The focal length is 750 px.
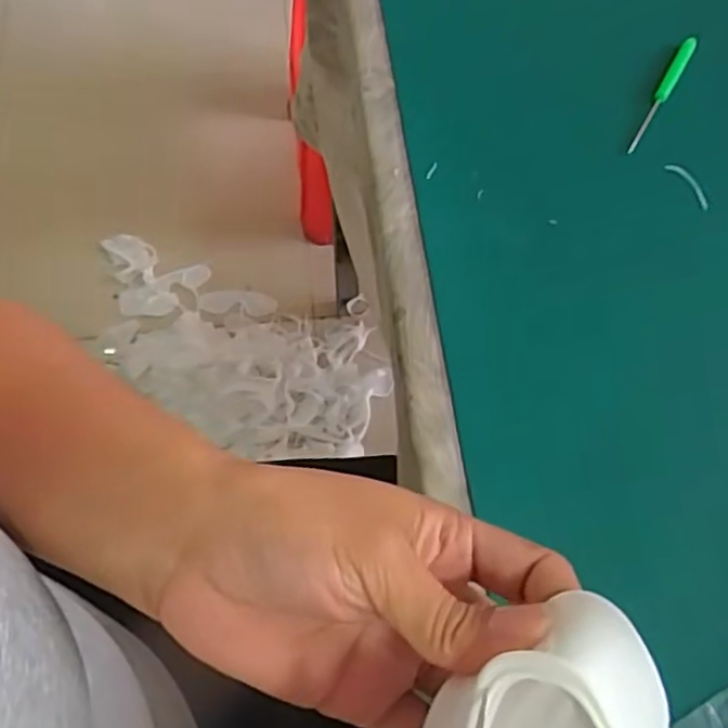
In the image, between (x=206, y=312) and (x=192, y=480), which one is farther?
(x=206, y=312)

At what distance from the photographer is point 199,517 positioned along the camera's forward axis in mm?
218

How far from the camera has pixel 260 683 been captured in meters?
0.226

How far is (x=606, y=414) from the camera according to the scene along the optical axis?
1.778ft

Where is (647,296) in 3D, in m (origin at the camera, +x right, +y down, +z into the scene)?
(0.192, -0.046, 0.505)

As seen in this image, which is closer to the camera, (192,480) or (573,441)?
(192,480)

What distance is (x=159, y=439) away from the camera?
24.6 centimetres

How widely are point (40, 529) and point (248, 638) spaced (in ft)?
0.300

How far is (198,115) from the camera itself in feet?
5.716

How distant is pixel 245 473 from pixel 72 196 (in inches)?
76.46

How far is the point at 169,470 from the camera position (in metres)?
0.231

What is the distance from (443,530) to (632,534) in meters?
0.370

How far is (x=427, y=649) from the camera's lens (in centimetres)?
21.0

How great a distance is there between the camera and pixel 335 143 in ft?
2.726

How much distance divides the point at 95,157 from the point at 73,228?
0.197 meters

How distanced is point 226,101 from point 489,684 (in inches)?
65.16

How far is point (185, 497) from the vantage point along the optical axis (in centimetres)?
22.3

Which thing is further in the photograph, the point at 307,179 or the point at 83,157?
the point at 83,157

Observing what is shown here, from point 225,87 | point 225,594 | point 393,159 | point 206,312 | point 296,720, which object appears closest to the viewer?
point 225,594

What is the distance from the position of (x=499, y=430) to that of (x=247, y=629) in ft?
1.169

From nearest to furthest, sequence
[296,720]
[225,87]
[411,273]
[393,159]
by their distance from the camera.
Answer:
1. [411,273]
2. [393,159]
3. [296,720]
4. [225,87]

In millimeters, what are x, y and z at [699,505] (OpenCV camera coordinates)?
(247, 104, 549)

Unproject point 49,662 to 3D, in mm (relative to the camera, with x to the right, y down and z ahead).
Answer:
(-92, 87, 217)
